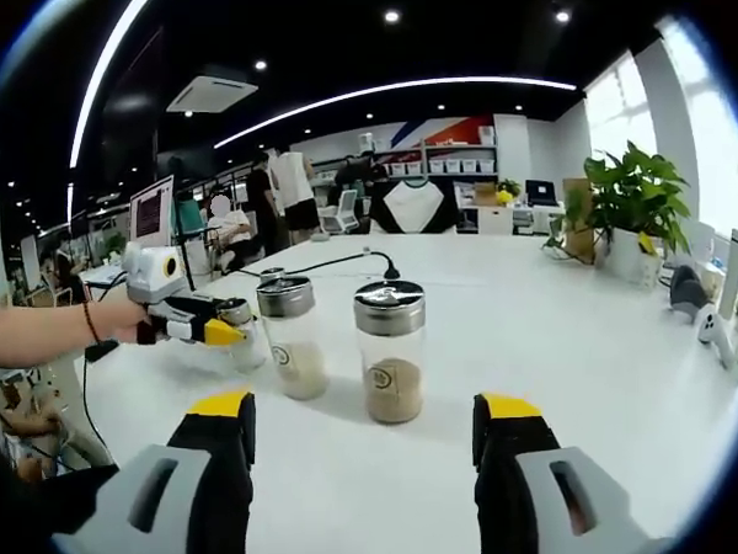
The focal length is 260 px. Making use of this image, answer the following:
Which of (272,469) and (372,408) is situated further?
(372,408)

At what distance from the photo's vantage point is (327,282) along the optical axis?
60.3 cm

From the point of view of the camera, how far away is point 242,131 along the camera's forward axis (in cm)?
385.5

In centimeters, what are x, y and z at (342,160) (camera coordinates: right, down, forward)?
(-54.6, -245.0, 507.2)

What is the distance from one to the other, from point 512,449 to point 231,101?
3.866m

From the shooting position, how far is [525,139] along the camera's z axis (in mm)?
3686

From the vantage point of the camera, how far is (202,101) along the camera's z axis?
7.060ft

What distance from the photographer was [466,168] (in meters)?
4.174

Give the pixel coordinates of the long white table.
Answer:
[613, 355]

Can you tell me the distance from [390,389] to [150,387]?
0.330 m

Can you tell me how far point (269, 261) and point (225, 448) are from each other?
857mm

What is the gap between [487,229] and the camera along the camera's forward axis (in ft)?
8.278

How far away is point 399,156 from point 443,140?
0.950 m

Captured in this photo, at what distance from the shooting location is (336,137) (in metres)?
5.044

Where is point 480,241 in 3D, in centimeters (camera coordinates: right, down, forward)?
(40.7, -12.9, 88.6)

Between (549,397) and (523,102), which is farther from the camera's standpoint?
(523,102)

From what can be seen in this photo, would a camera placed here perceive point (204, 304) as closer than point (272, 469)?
No

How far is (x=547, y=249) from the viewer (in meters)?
0.741
